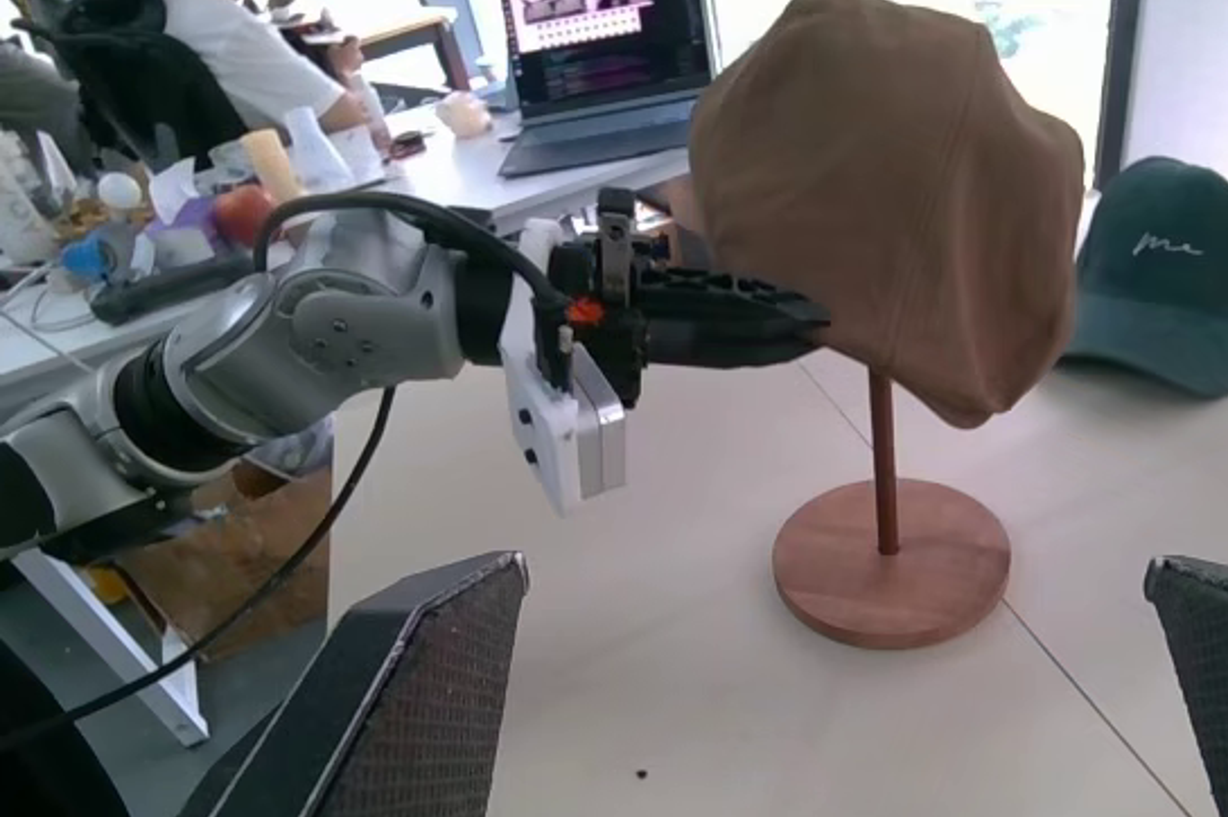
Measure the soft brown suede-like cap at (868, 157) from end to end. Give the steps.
Physical span ≈ 18.3 cm
Edges: (738, 61), (1073, 310)
Span in the image = √((1073 − 738)² + (310 − 61)²) = 417 px
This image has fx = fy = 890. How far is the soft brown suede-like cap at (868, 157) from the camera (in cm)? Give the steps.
Distance from the camera = focal length × physical span ÷ span in the image = 890 × 18.3 ÷ 417 = 39.1 cm
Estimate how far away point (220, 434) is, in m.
0.360
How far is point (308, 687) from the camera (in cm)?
6.8
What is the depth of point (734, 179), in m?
0.385
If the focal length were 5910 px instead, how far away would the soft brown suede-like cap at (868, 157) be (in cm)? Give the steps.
Distance from the camera = focal length × physical span ÷ span in the image = 5910 × 18.3 ÷ 417 = 259.4 cm
